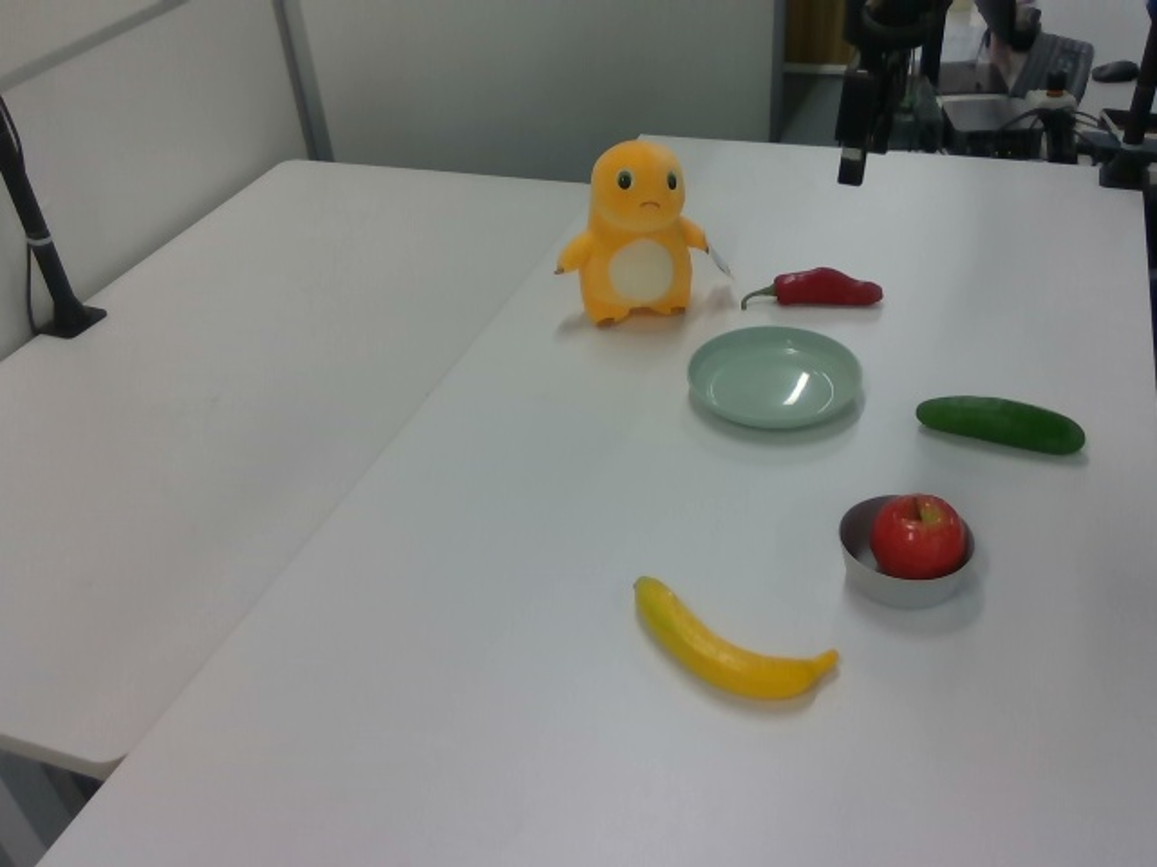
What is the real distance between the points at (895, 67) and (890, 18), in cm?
6.8
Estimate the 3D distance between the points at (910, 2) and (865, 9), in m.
0.036
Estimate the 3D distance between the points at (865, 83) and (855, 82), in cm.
0.8
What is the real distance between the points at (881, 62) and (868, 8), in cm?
4.6
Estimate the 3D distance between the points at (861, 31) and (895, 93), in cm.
9.2
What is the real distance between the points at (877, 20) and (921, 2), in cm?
3.7
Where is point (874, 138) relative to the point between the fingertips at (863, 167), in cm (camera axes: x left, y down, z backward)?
-1.7, -3.4, -2.5
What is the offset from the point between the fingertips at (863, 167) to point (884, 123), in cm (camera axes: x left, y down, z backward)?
-2.4, -4.4, -1.4
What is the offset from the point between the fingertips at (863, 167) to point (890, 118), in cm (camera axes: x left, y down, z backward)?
-2.8, -4.8, -0.9
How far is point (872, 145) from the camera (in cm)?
105.9
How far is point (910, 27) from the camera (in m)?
0.925
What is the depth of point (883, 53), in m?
0.936
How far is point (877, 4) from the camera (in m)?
0.926
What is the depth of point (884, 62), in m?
0.945
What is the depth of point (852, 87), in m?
0.932
